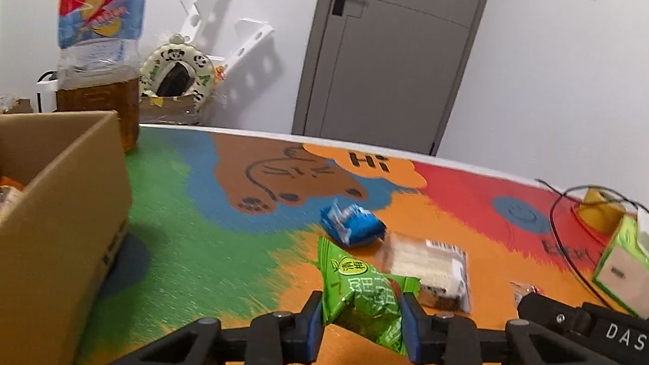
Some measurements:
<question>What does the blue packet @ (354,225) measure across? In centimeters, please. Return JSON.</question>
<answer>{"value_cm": 3.6}</answer>
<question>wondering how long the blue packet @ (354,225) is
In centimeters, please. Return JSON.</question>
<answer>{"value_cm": 5.4}</answer>
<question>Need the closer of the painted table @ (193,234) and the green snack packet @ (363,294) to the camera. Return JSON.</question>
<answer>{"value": "green snack packet"}</answer>
